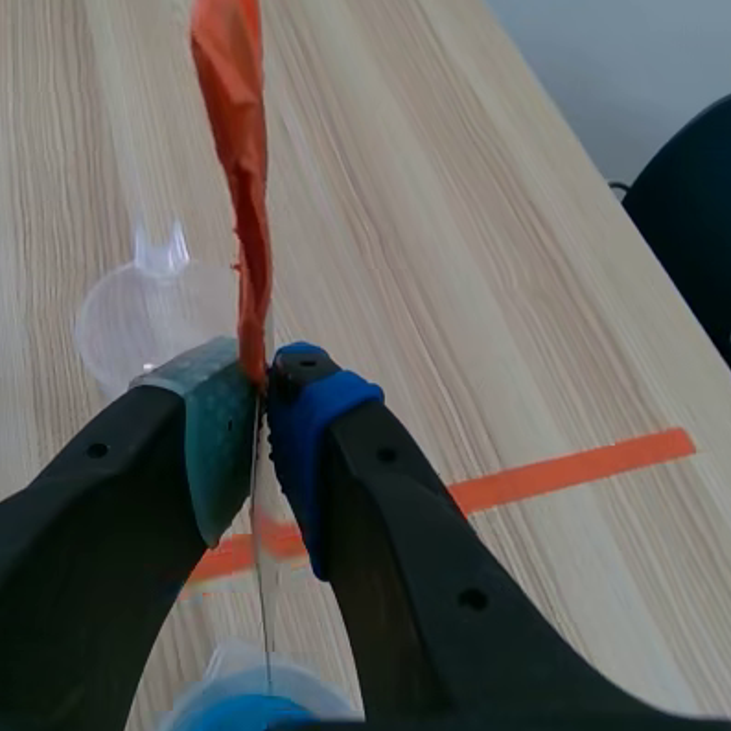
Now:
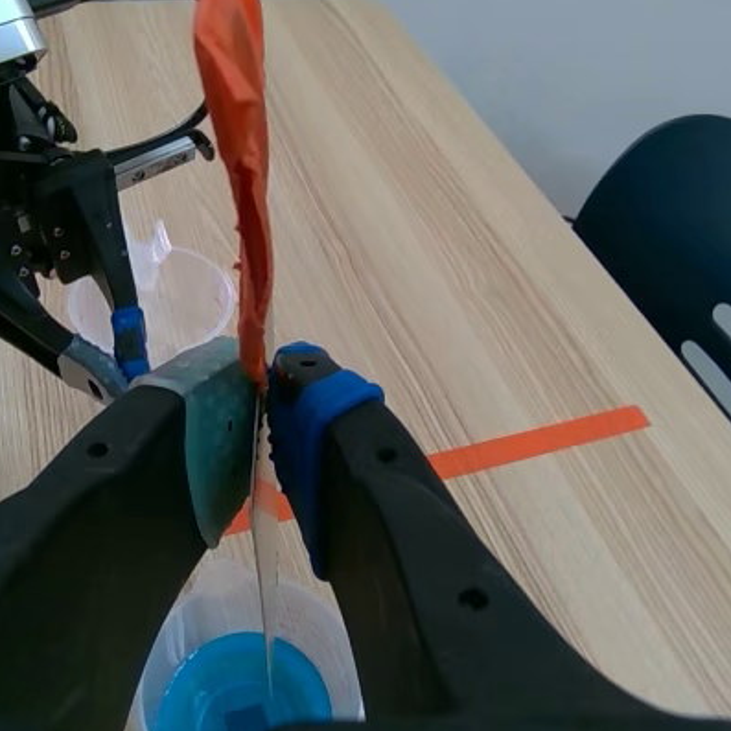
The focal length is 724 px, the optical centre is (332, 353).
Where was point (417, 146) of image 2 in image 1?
[462, 108]
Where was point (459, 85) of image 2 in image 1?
[510, 12]
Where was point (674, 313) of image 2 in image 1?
[729, 300]
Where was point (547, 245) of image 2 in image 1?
[599, 234]
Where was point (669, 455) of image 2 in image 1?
[714, 488]
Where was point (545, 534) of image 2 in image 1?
[576, 577]
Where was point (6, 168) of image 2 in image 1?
moved
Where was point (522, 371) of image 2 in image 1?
[562, 385]
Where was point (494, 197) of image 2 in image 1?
[544, 174]
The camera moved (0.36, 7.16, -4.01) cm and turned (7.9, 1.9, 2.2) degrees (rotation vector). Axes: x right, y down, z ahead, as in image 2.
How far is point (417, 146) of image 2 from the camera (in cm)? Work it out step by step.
In image 1: (462, 108)
Lens distortion: small
Corrected for the turn = (462, 108) rotated by (-7.9, -1.9, -2.2) degrees = (426, 212)
Parallax in y = 212 - 146 = 66 px
Pixels from centre = 212 - 353 = -141 px
Depth = (focal length × move down - pixels from centre × move ahead) / parallax = (724 × 7.16 - (-141) × (-4.01)) / 66 = (5183.84 - 565.41) / 66 = 4618.43 / 66 = 70.0 cm
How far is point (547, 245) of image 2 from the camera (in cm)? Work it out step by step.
In image 1: (599, 234)
Lens distortion: small
Corrected for the turn = (599, 234) rotated by (-7.9, -1.9, -2.2) degrees = (566, 326)
Parallax in y = 326 - 245 = 81 px
Pixels from centre = 326 - 353 = -27 px
Depth = (focal length × move down - pixels from centre × move ahead) / parallax = (724 × 7.16 - (-27) × (-4.01)) / 81 = (5183.84 - 108.27) / 81 = 5075.57 / 81 = 62.7 cm
